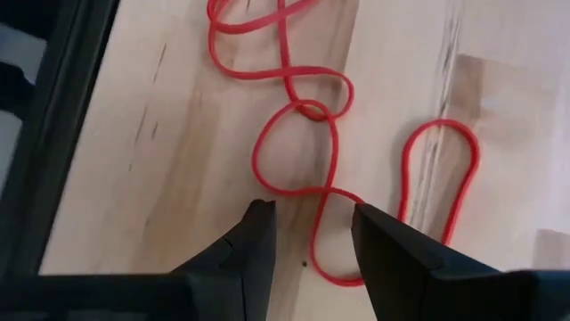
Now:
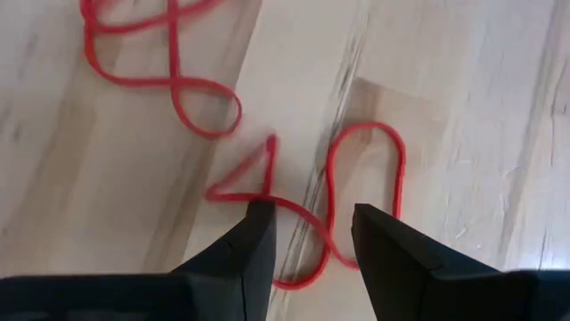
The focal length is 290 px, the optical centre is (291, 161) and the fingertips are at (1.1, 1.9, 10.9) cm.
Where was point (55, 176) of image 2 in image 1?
[187, 171]
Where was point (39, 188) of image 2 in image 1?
[174, 183]
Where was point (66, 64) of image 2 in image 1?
[192, 65]
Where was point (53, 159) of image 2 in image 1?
[185, 154]
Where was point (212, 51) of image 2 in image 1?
[318, 42]
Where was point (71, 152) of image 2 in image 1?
[200, 147]
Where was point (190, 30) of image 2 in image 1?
[297, 27]
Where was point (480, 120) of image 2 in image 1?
out of view
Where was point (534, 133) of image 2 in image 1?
out of view
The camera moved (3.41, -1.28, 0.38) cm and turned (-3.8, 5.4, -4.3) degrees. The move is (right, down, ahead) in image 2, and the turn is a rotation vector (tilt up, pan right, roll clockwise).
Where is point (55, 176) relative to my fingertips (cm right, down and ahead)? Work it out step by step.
Same point in image 1: (187, 171)
Lens distortion: small
Corrected for the turn = (187, 171) rotated by (3.8, -5.4, 4.3) degrees = (155, 143)
Parallax in x = 155 - 55 = 100 px
Pixels from centre = 155 - 291 = -136 px
Depth = (focal length * move right - pixels from centre * move ahead) / parallax = (290 * 3.41 - (-136) * 0.38) / 100 = (988.9 - (-51.68)) / 100 = 1040.58 / 100 = 10.4 cm
Right of the camera = (x - centre x) * depth / focal length = (55 - 291) * 10.4 / 290 = -8.5 cm
Down from the camera = (y - centre y) * depth / focal length = (176 - 161) * 10.4 / 290 = 0.5 cm
From the fingertips = (right, down, depth) - fingertips = (-8.5, 0.5, 10.4) - (1.1, 1.9, 10.9) = (-9.6, -1.4, -0.5) cm
If I closed now, would that point be between the fingertips? no
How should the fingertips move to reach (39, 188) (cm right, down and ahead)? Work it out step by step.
Same point in image 1: (174, 183)
Lens distortion: small
Corrected for the turn = (174, 183) rotated by (3.8, -5.4, 4.3) degrees = (140, 154)
Parallax in x = 140 - 39 = 101 px
Pixels from centre = 140 - 291 = -151 px
Depth = (focal length * move right - pixels from centre * move ahead) / parallax = (290 * 3.41 - (-151) * 0.38) / 101 = (988.9 - (-57.38)) / 101 = 1046.28 / 101 = 10.4 cm
Right of the camera ~ -9.2 cm
Down from the camera ~ 1.0 cm
From the fingertips = (right, down, depth) - fingertips = (-9.2, 1.0, 10.4) - (1.1, 1.9, 10.9) = (-10.3, -0.9, -0.5) cm
If I closed now, would that point be between the fingertips? no
